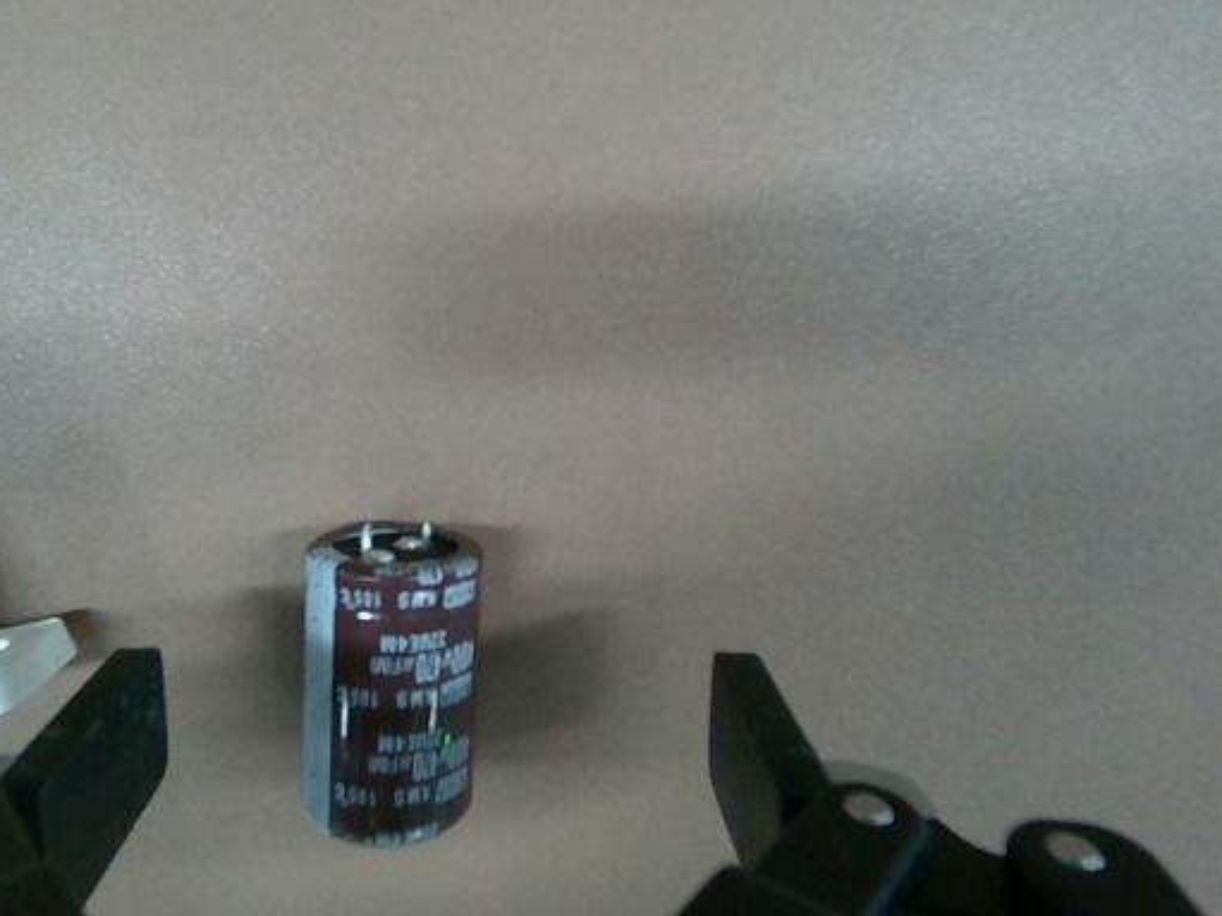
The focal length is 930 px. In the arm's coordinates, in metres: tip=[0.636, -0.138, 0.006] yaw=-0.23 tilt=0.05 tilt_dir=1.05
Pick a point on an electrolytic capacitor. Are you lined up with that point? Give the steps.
Electrolytic capacitor: pixel (393, 685)
Where the gripper would land: (437, 702)
Offset right in the picture ≈ -0.006 m
Offset up in the picture ≈ 0.010 m
Picture right, in the arm's axes = (cos(yaw), sin(yaw)) = (cos(-0.23), sin(-0.23)) = (0.974, -0.228)
Picture up, in the arm's axes = (-sin(yaw), cos(yaw)) = (0.228, 0.974)
Move = offset right · picture right + offset up · picture up = -0.006 · (0.974, -0.228) + 0.010 · (0.228, 0.974) = (-0.004, 0.011) m
Target = tip + move = (0.636, -0.138) + (-0.004, 0.011) = (0.632, -0.127) m
Distance to move = √((-0.004)² + 0.011²) = 0.012 m
Lined up (within 0.02 m)? 0.012 < 0.02, so yes
